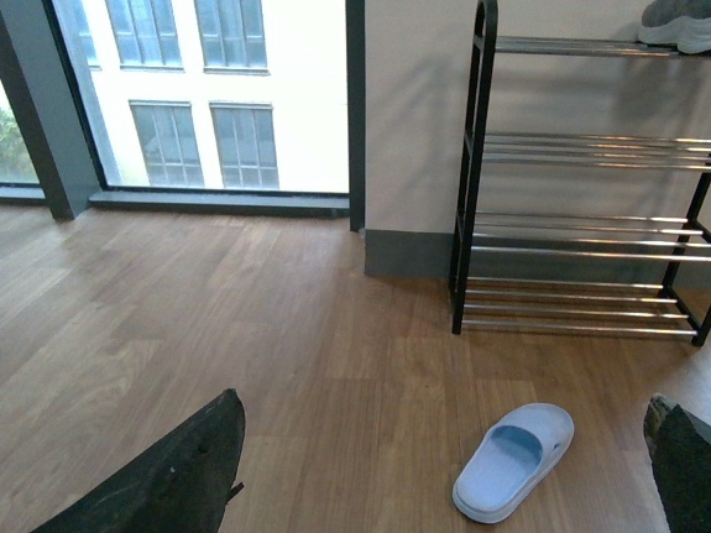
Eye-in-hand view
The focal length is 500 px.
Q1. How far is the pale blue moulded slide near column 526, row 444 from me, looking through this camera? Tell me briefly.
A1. The pale blue moulded slide near column 526, row 444 sits about 71.3 centimetres away.

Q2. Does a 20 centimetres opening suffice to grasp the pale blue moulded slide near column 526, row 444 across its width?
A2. yes

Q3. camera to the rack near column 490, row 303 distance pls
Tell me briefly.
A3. 107.0 centimetres or so.

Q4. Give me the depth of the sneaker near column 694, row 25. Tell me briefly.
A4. The camera is 64.5 centimetres from the sneaker near column 694, row 25.

